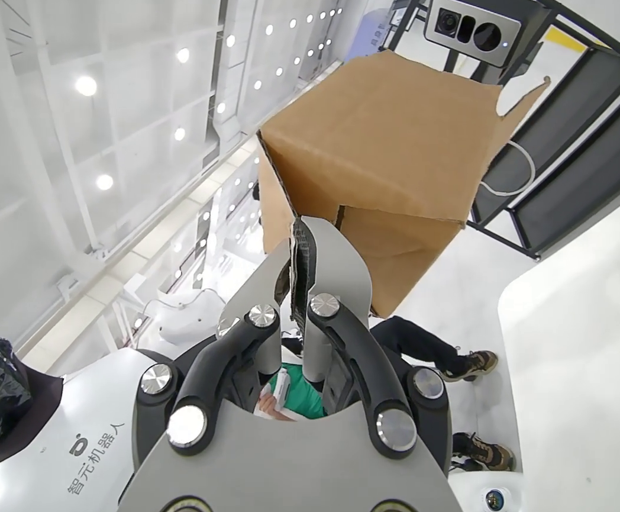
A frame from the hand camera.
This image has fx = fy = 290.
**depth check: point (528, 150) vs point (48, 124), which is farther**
point (48, 124)

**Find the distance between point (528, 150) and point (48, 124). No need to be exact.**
4.1 metres

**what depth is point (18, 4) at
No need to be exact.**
1.9 metres

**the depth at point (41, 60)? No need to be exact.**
2.3 metres

